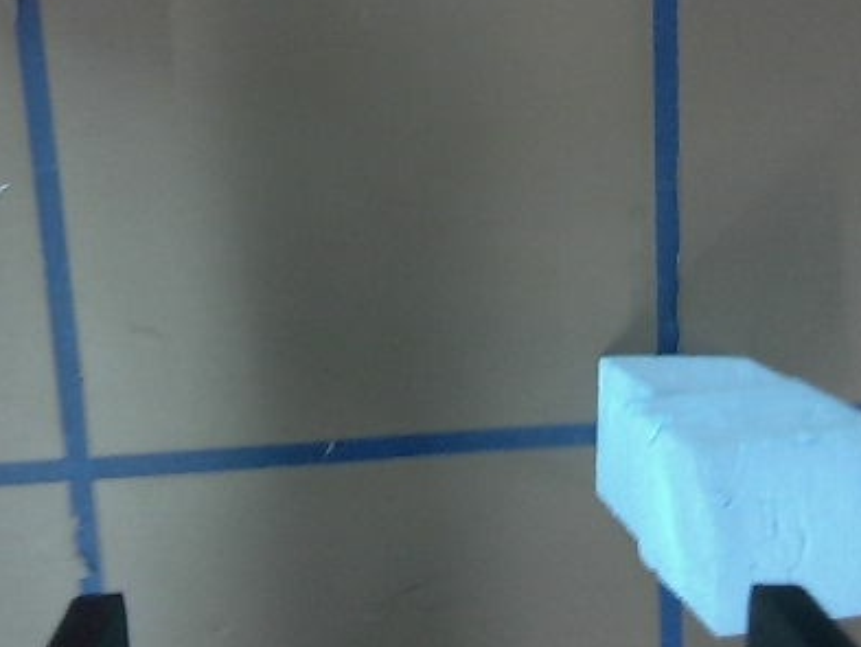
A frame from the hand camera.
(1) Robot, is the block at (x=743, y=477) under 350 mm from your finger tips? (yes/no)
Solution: yes
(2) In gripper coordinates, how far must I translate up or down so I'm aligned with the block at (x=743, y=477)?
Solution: down by 27 mm
